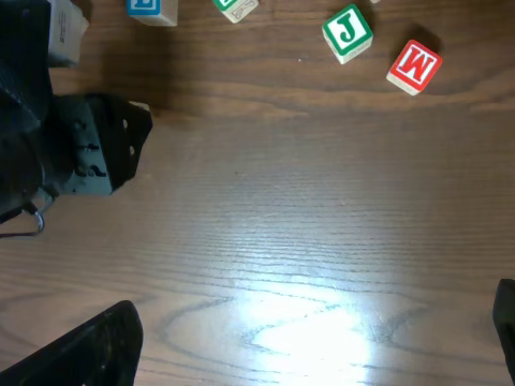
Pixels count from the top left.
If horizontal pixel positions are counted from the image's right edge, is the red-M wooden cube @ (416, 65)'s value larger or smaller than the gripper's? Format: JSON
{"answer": "smaller"}
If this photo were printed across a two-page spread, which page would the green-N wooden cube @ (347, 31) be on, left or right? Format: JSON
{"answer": "right"}
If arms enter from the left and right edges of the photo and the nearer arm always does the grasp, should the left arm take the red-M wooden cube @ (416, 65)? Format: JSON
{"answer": "no"}
